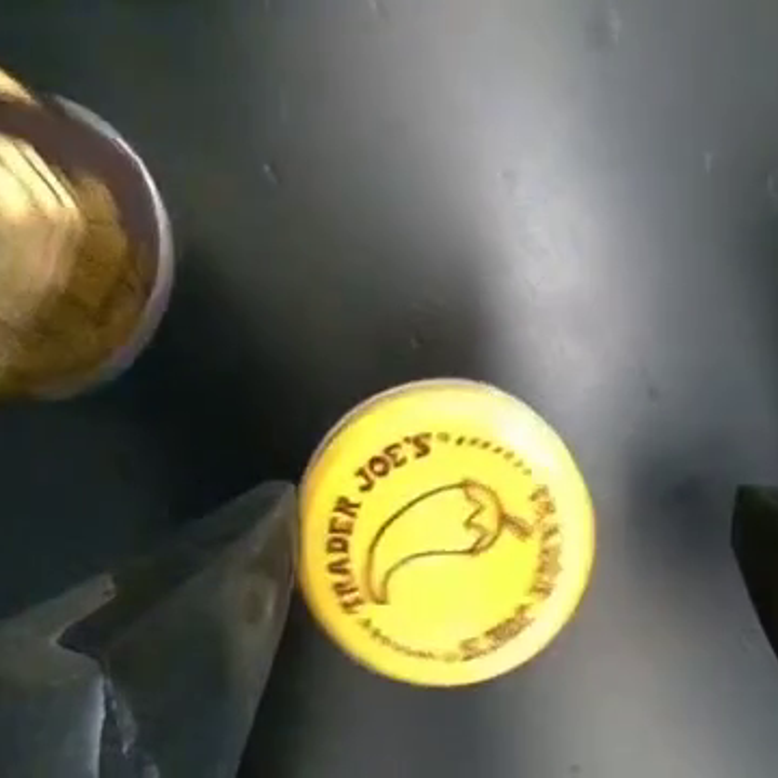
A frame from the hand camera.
Give me the width of the yellow lid, please. (in m) Just the number.

0.046

i need the depth for the yellow lid
(in m) Just the number.

0.108

